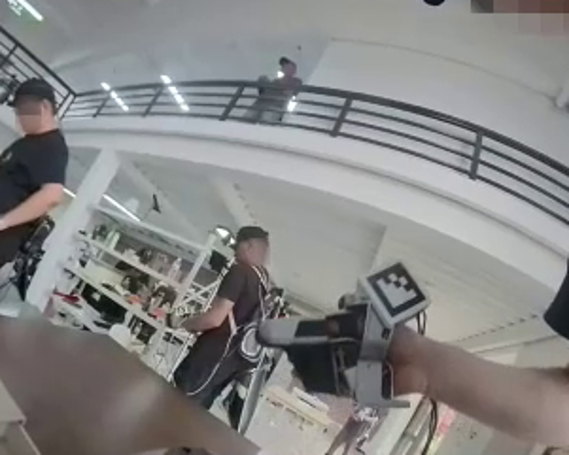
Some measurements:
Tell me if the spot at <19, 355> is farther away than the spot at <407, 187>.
Nope.
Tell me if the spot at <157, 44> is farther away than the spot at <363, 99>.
Yep.
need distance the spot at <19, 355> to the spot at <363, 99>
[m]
3.39 m.
